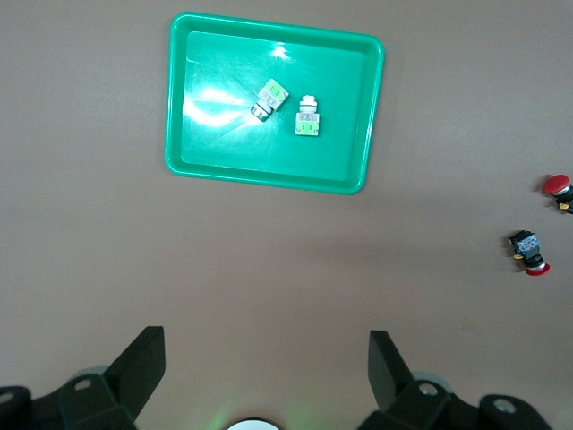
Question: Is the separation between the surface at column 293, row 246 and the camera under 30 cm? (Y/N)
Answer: N

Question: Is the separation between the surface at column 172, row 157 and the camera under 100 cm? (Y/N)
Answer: Y

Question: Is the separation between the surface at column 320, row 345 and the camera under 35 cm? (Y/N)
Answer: N

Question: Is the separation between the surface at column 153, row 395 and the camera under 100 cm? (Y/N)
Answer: Y

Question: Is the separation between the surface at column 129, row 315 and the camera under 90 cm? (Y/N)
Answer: Y

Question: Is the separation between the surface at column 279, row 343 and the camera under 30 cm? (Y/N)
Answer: N

